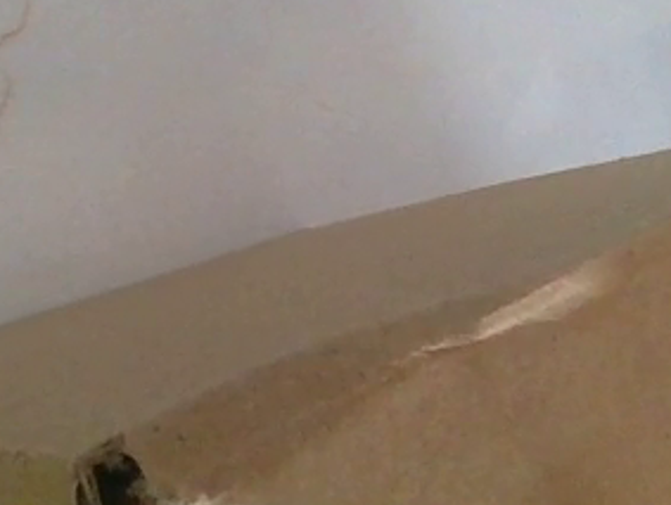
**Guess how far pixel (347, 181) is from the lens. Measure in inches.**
The depth is 11.1 inches.

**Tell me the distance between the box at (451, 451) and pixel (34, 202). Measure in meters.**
Looks like 0.161 meters.

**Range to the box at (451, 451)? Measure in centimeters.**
The box at (451, 451) sits about 8.2 centimeters away.

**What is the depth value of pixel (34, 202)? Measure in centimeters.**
That's 21.8 centimeters.

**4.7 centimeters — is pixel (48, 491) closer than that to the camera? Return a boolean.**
false

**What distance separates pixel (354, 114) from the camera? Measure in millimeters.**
Pixel (354, 114) sits about 288 millimeters away.

